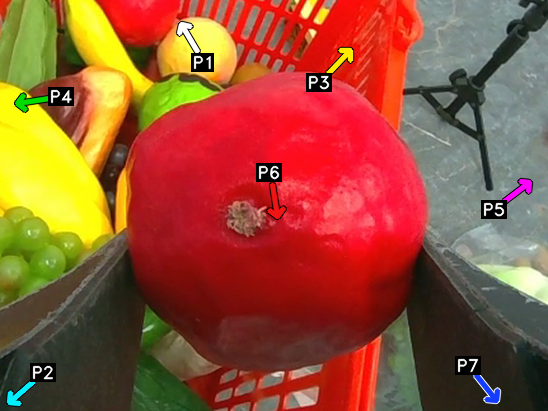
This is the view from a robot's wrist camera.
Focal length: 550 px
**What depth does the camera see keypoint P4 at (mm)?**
380

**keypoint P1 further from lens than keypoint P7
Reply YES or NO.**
YES

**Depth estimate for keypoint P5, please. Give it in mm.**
687

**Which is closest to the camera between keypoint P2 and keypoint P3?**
keypoint P2

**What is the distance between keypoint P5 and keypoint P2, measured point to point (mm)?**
714

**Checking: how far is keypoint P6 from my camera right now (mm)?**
102

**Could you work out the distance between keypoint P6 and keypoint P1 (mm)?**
455

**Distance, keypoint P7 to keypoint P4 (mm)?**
378

